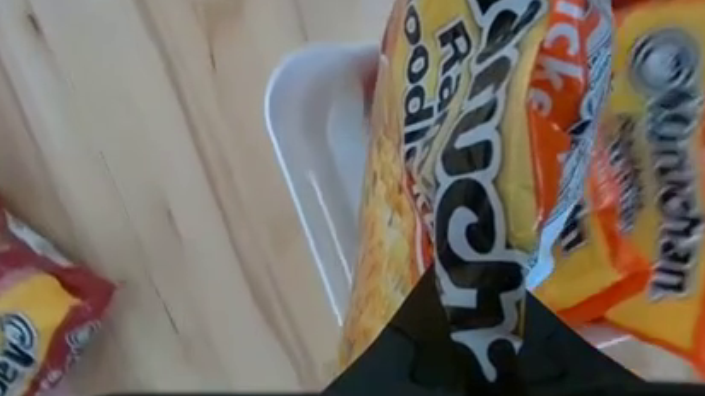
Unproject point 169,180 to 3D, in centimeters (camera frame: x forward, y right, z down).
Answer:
(29.2, -9.3, -0.9)

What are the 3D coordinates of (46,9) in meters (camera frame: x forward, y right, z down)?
(0.292, -0.155, -0.096)

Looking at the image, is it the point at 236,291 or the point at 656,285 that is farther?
the point at 236,291

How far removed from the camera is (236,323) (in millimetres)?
295

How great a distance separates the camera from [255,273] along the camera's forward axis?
0.957 feet

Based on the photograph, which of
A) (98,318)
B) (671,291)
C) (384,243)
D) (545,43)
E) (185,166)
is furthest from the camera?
(185,166)

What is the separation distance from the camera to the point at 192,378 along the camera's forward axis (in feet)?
0.98

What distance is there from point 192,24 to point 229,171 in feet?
0.25

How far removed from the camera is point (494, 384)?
71 millimetres

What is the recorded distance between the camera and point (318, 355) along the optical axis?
11.48 inches

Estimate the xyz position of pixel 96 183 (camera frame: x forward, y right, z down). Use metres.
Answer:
(0.296, -0.132, -0.008)

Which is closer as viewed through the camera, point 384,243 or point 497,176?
point 497,176

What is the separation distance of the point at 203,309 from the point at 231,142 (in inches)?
3.48

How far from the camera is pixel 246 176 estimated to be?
28.8 centimetres

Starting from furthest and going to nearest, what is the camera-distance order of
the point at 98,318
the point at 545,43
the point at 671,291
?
the point at 98,318, the point at 671,291, the point at 545,43

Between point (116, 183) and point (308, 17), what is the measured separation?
13.0 cm

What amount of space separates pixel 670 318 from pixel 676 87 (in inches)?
3.00

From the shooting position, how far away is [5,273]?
0.842ft

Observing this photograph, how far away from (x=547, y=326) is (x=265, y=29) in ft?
0.80

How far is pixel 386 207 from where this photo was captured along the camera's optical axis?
0.404ft

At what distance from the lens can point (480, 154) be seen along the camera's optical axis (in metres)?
0.08

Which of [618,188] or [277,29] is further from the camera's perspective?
[277,29]

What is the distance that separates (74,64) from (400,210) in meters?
0.24
